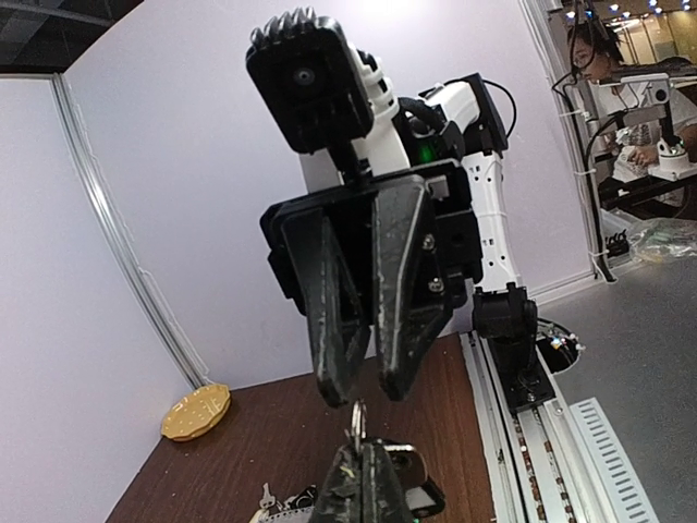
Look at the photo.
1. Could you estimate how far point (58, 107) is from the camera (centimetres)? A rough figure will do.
65 centimetres
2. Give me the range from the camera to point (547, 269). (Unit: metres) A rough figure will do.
0.69 metres
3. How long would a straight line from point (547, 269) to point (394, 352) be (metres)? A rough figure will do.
0.69 metres
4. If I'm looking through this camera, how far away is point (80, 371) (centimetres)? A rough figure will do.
59 centimetres
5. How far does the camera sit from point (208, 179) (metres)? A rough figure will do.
0.71 metres
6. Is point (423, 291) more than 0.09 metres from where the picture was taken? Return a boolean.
True
